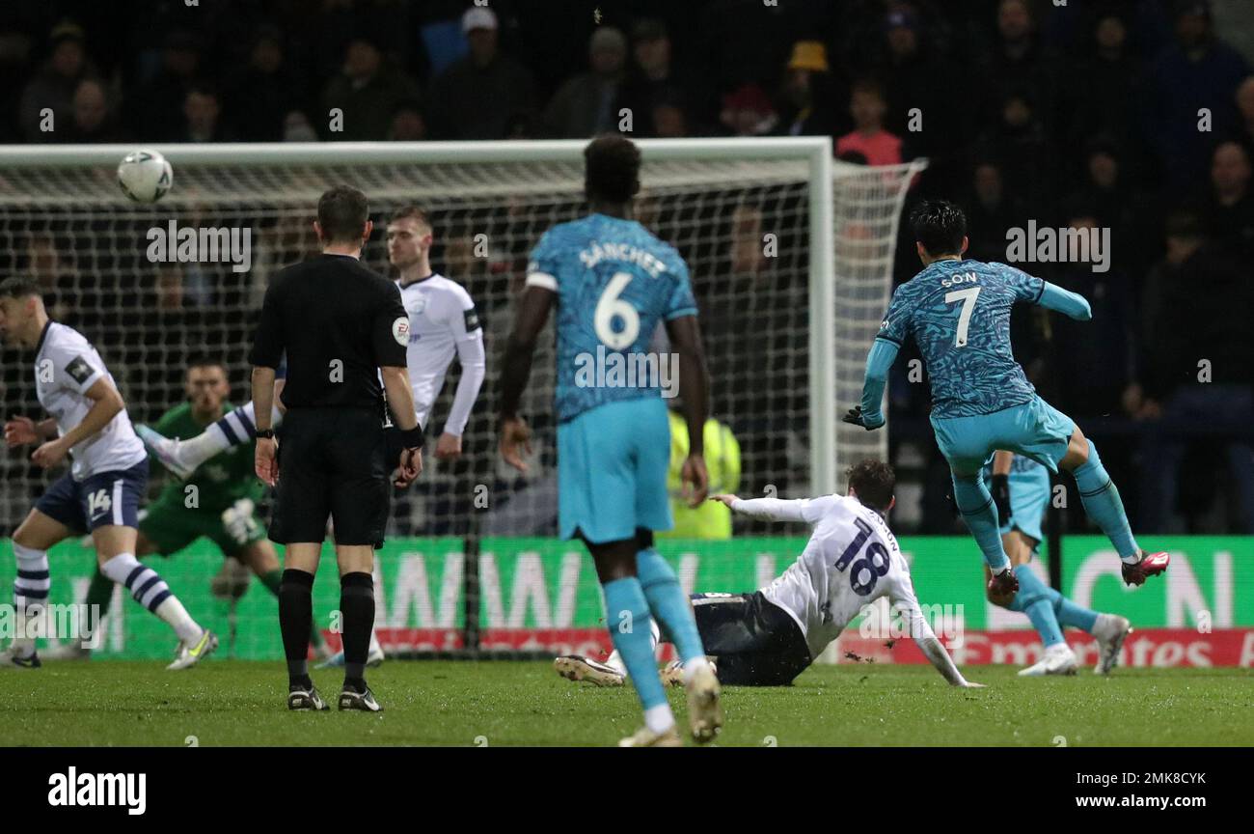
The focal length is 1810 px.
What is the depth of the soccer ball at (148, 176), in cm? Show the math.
Endpoints: (116, 176), (173, 176)
Real span ≈ 30.9 cm
Span in pixels = 173 − 116 = 57 px
Distance from the camera = focal length × real span ÷ span in pixels = 1810 × 30.9 ÷ 57 = 981.2 cm
